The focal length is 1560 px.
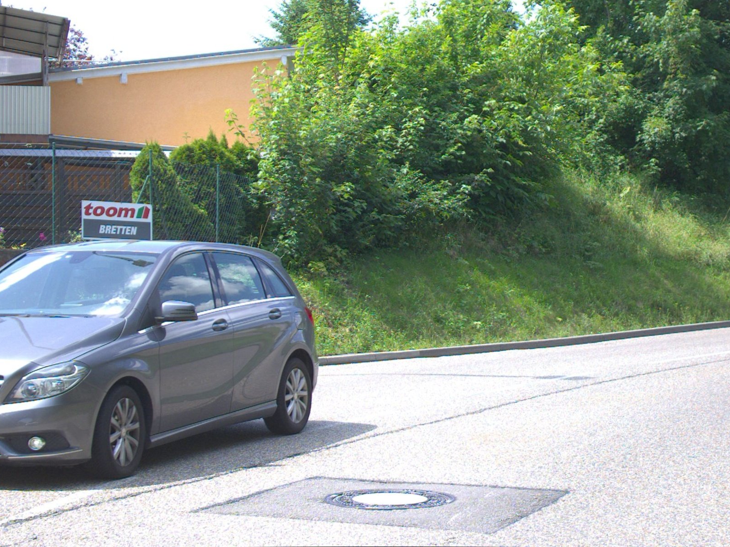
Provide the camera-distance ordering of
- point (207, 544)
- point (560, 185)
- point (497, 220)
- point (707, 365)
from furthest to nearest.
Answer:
point (560, 185), point (497, 220), point (707, 365), point (207, 544)

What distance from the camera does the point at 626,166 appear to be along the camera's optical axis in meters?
34.7

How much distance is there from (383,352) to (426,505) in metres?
11.8

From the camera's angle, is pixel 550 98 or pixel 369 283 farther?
pixel 550 98

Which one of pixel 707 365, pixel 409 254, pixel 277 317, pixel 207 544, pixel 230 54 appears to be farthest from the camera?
pixel 230 54

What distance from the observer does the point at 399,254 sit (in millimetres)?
25428

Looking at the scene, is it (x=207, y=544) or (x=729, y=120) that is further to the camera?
(x=729, y=120)

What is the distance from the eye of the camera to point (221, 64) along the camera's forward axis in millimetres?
34258

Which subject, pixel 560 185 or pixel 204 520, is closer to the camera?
pixel 204 520

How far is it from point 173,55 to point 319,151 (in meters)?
11.5

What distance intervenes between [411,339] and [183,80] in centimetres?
1406

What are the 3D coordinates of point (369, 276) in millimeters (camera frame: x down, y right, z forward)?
(54, 73, 23855)

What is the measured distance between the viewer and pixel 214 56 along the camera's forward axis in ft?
112

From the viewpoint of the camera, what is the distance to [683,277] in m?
31.6

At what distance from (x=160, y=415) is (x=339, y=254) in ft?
45.9

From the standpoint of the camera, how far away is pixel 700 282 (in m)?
31.6

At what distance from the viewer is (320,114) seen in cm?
2407

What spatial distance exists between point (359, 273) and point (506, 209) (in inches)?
209

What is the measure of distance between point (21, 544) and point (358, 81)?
1791 cm

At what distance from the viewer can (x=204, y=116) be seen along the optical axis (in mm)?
34171

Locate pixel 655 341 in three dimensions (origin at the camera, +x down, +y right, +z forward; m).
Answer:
(1.06, 4.53, 24.35)

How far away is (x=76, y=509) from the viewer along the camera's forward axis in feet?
29.2

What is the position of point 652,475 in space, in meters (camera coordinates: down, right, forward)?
(1.31, 1.89, 10.25)
